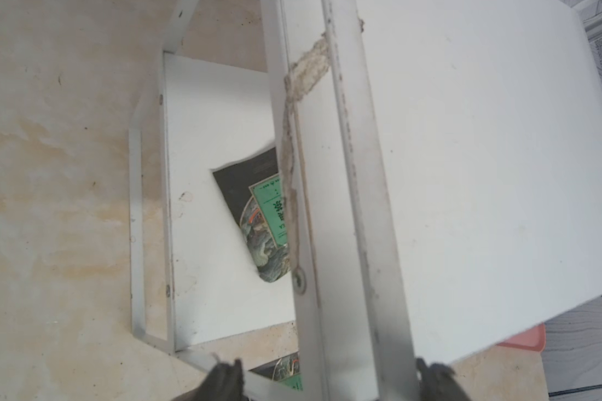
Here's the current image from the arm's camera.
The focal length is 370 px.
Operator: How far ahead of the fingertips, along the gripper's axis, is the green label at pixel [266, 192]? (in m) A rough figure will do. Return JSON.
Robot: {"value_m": 0.18}
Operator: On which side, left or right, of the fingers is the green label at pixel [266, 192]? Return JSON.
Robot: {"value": "left"}
